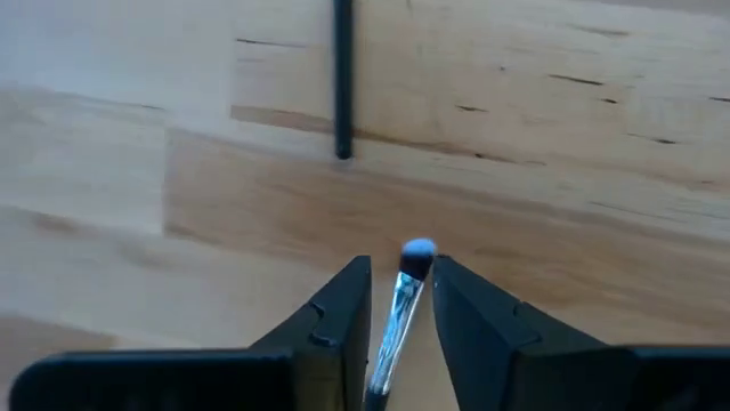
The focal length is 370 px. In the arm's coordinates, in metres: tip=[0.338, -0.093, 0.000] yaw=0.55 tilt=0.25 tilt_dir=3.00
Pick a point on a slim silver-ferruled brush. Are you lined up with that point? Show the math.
Slim silver-ferruled brush: pixel (419, 249)
Going straight down, the gripper lands at: (412, 257)
Offset right in the picture ≈ 0.002 m
Offset up in the picture ≈ 0.002 m
Picture right, in the arm's axes = (cos(yaw), sin(yaw)) = (cos(0.55), sin(0.55)) = (0.853, 0.523)
Picture up, in the arm's axes = (-sin(yaw), cos(yaw)) = (-0.523, 0.853)
Move = offset right · picture right + offset up · picture up = 0.002 · (0.853, 0.523) + 0.002 · (-0.523, 0.853) = (0.001, 0.003) m
New position = tip + move = (0.338, -0.093) + (0.001, 0.003) = (0.339, -0.090) m
Length of the move = √(0.001² + 0.003²) = 0.003 m
Lined up (within 0.02 m)? 0.003 < 0.02, so yes
